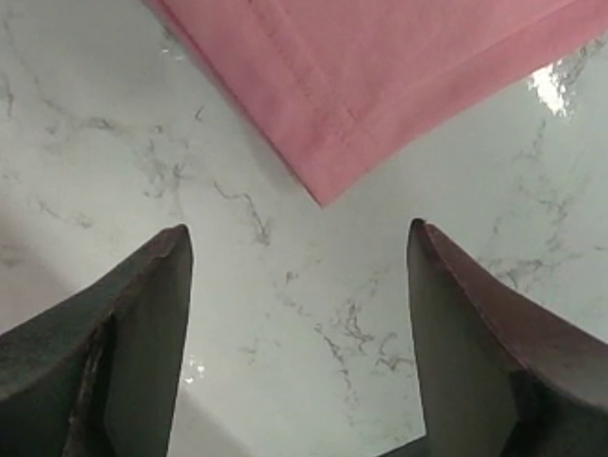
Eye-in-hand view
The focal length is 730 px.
**Question:** Verify: point (x=331, y=145) has smaller depth from the camera than point (x=117, y=424).
**Answer:** No.

**Question:** Compare point (x=374, y=52) with point (x=468, y=145): which one is closer to the camera? Tell me briefly.
**Answer:** Point (x=374, y=52), by the look of it.

**Question:** Estimate the distance between the camera and point (x=540, y=341). Answer in centimetres. Answer in a sentence.
**Answer:** I'd estimate 9.0 centimetres.

